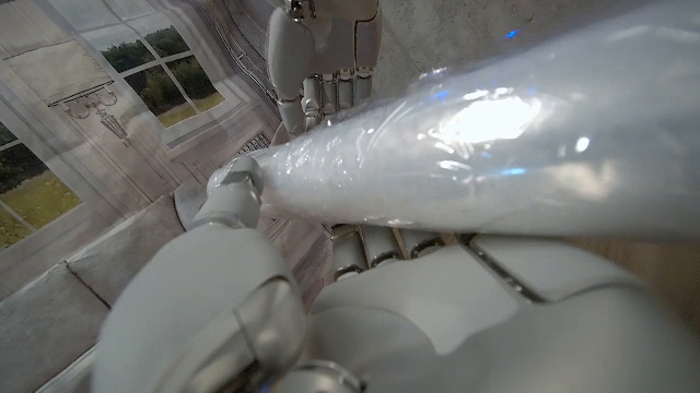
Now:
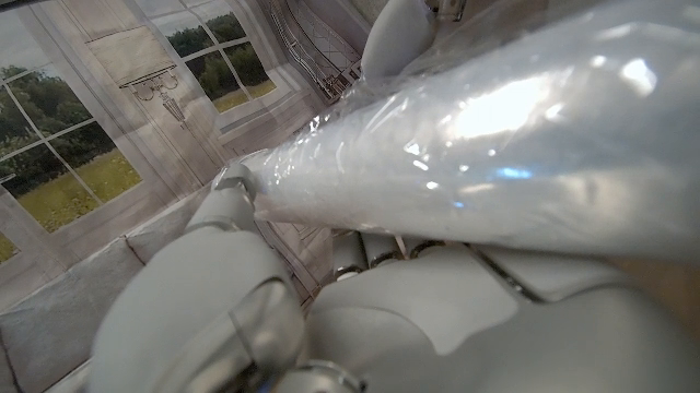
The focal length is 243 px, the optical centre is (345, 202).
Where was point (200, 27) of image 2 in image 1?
[139, 42]
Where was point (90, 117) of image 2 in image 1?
[14, 139]
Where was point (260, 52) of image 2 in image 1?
[206, 66]
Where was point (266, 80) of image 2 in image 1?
[214, 93]
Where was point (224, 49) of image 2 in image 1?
[167, 63]
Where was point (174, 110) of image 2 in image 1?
[114, 127]
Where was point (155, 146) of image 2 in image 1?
[95, 166]
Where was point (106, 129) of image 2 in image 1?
[35, 150]
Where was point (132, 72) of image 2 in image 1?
[63, 89]
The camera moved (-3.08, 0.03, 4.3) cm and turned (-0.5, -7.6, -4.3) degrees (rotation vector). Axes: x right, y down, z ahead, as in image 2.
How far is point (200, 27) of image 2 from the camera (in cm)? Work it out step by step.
In image 1: (139, 42)
Lens distortion: small, but non-square pixels can throw off triangulation
Depth by eye ≈ 56.0 cm
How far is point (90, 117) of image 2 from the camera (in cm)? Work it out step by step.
In image 1: (14, 139)
Lens distortion: small
Without the rotation = (14, 139) rotated by (0.5, 7.6, 4.3) degrees = (96, 126)
Disparity in y = 126 - 117 = 9 px, too small to triangulate
Depth by eye ≈ 44.8 cm
